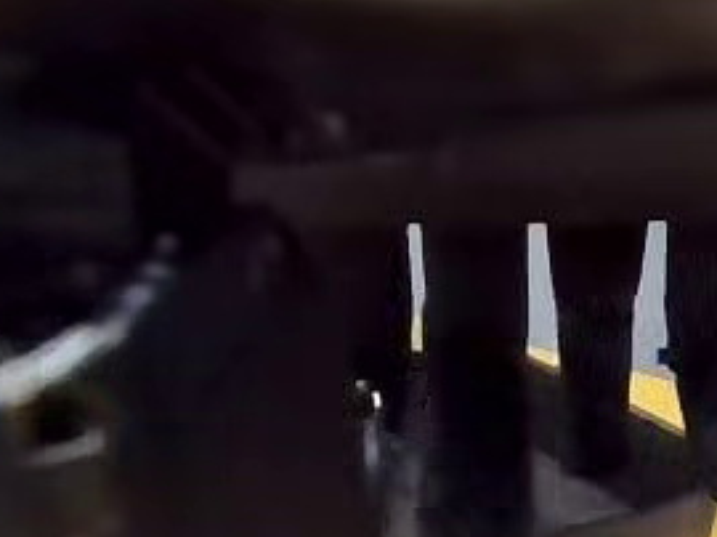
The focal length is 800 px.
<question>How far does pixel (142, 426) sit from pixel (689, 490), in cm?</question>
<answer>The distance is about 10.5 cm.</answer>
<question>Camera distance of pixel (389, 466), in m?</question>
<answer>It's roughly 0.115 m from the lens.</answer>
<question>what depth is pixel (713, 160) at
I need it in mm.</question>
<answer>Looks like 61 mm.</answer>
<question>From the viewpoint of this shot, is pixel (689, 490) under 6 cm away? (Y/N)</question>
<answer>N</answer>
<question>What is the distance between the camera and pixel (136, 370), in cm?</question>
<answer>It's about 4.6 cm away.</answer>
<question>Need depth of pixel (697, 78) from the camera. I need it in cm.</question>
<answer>Its depth is about 5.5 cm.</answer>
